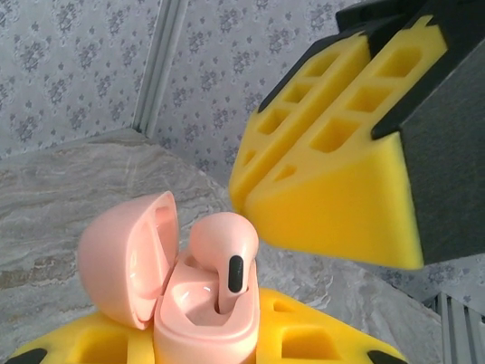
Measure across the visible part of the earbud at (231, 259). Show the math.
Real span ≈ 1.9 cm
Endpoints: (210, 215), (246, 289)
Apparent span = √((246 - 210)² + (289 - 215)²) = 82 px
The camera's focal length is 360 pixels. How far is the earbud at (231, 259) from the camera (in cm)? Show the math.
Depth = focal length · real span / apparent span = 360 · 1.9 / 82 = 8.3 cm
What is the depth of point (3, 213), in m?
0.487
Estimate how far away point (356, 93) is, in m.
0.087
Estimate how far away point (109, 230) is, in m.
0.068
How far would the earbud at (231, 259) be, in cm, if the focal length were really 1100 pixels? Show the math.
Depth = focal length · real span / apparent span = 1100 · 1.9 / 82 = 25.5 cm
